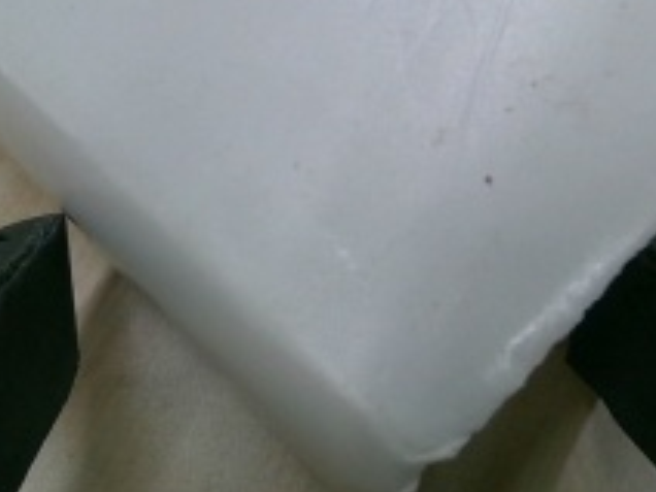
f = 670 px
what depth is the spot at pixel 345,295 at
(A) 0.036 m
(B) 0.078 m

B

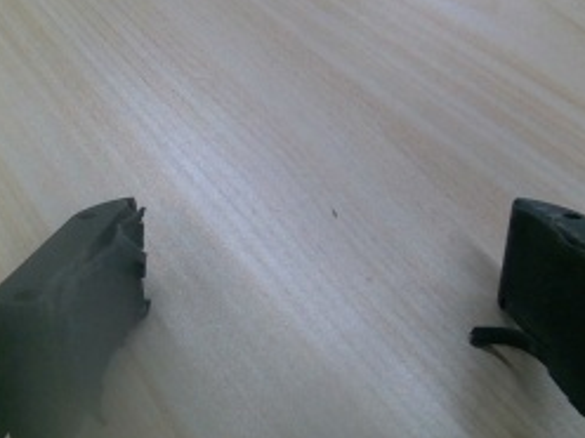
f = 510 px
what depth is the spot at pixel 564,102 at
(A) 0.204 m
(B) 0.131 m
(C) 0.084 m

B

